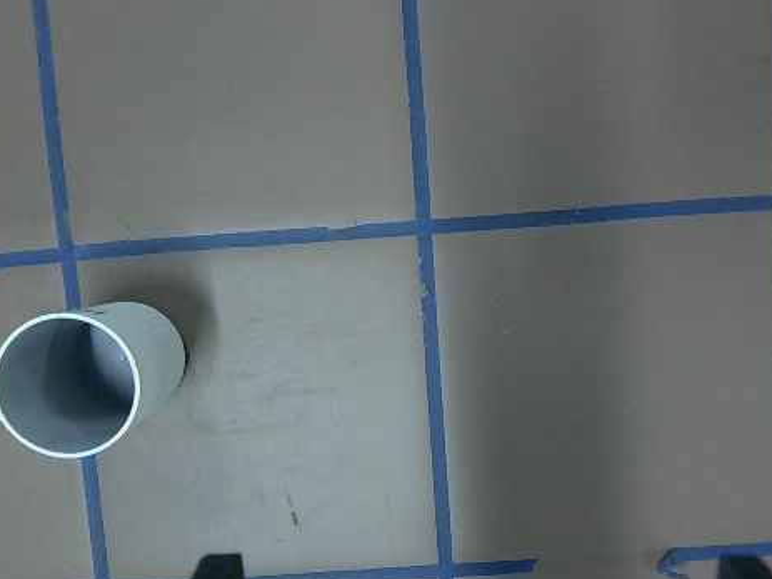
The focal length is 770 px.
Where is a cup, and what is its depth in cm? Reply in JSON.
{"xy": [79, 376], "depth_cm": 51.7}
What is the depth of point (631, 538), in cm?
53.3
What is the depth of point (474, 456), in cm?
52.9
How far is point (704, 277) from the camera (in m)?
0.514
